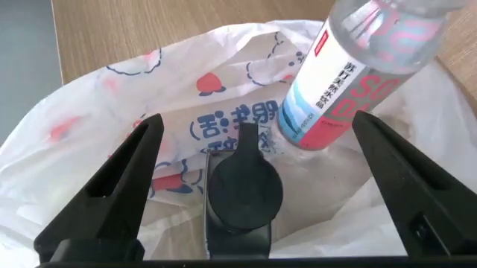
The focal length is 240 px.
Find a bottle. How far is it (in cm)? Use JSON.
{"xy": [375, 45], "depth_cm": 11.6}
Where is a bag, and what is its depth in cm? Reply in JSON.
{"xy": [212, 80], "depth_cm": 25.0}
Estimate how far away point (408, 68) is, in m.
0.12
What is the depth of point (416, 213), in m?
0.08
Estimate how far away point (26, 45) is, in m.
1.14
